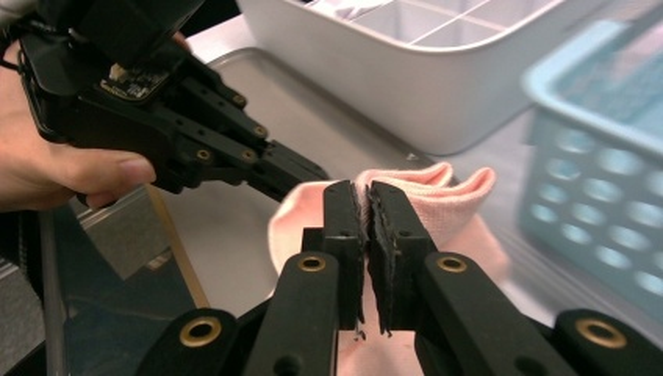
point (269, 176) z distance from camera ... 17.2 cm
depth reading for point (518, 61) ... 18.2 cm
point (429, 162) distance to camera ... 21.7 cm
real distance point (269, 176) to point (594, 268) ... 15.5 cm
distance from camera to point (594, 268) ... 14.8 cm
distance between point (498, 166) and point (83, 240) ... 27.9 cm
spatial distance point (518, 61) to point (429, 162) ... 7.3 cm
